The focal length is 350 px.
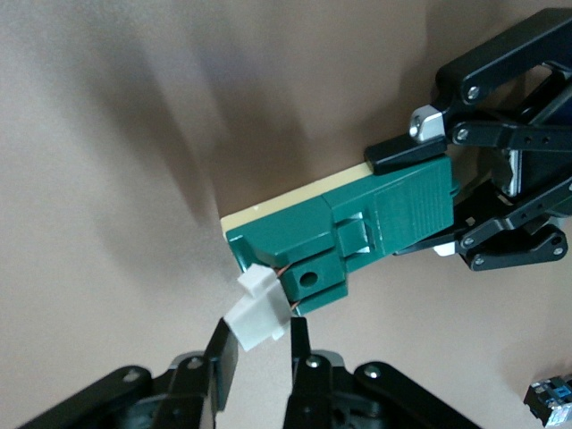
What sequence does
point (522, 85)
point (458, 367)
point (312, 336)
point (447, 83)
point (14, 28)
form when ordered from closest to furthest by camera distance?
point (14, 28) < point (447, 83) < point (522, 85) < point (312, 336) < point (458, 367)

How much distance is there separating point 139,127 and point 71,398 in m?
0.11

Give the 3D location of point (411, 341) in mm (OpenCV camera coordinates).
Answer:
(99, 102, 277)

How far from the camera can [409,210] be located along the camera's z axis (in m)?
0.18

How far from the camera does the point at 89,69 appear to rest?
0.14m

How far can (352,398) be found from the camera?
10.6 cm

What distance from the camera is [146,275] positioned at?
7.36 inches

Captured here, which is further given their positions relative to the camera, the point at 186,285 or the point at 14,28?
the point at 186,285

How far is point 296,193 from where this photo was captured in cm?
17.9

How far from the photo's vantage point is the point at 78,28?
0.13 m

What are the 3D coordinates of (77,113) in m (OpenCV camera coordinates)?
(-0.088, -0.043, 0.143)

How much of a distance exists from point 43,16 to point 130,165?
0.205ft

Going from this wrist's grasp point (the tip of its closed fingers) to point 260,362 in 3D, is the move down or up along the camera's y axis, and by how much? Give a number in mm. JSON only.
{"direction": "down", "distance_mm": 43}

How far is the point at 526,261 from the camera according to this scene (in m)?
0.20

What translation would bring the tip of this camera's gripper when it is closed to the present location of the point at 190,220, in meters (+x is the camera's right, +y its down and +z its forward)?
(-0.040, -0.057, 0.015)

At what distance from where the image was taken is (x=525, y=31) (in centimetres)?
14.9

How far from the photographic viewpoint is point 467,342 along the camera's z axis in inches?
11.79

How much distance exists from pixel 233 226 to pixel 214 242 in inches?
0.93

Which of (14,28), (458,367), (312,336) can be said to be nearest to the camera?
(14,28)

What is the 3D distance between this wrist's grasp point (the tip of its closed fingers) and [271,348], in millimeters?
81

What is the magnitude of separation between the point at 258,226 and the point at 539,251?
16.5 cm

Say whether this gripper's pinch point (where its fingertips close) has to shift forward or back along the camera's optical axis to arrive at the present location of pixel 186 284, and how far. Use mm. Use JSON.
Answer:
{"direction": "forward", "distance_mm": 33}

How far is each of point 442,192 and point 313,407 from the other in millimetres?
130

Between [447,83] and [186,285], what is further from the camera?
[186,285]

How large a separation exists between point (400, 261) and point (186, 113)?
163 millimetres

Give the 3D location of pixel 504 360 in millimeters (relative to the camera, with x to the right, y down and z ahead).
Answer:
(209, 140, 330)

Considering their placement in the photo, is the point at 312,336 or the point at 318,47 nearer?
the point at 318,47
